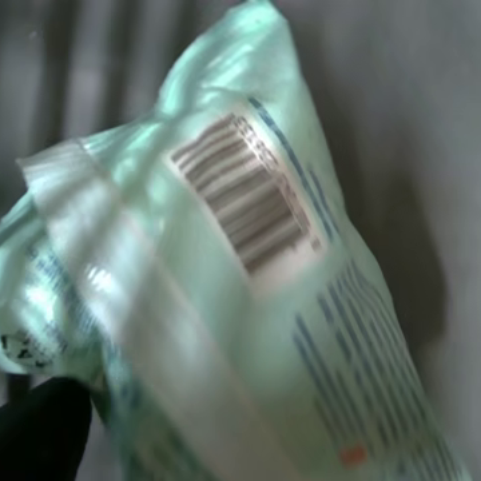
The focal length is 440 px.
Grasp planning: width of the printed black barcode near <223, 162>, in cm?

1.5 centimetres

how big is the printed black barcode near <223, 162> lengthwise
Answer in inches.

1.1 inches

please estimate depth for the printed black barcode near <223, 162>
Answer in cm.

8.2 centimetres

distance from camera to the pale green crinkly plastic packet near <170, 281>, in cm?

7.8 centimetres

